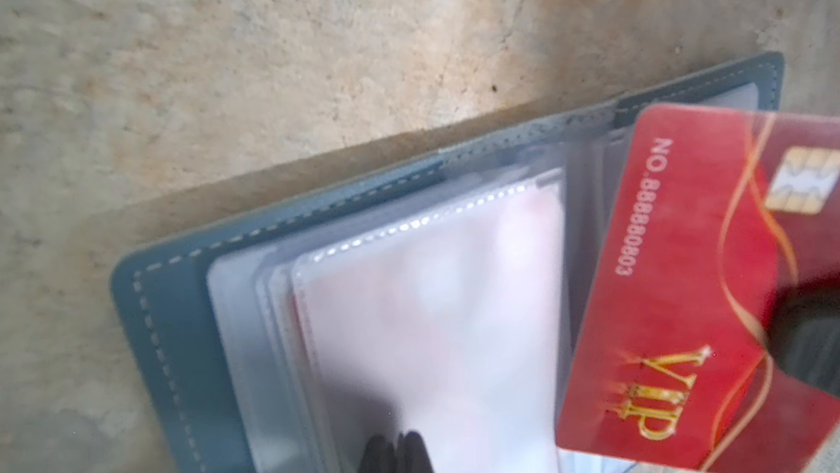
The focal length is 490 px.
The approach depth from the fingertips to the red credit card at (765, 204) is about 1.2 centimetres.
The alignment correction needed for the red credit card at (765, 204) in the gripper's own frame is 6.6 centimetres to the right and 4.6 centimetres up.
